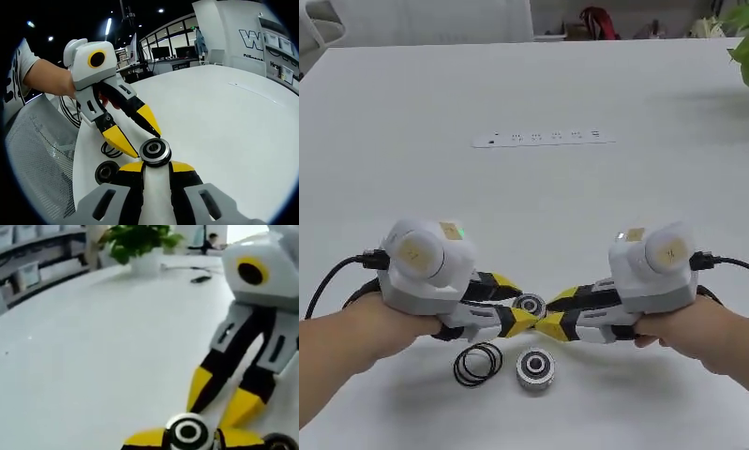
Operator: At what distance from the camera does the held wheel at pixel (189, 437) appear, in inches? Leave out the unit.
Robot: 4.5
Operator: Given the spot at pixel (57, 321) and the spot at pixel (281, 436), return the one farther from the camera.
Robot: spot at pixel (57, 321)
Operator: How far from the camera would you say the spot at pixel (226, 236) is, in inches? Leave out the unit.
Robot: 150.1
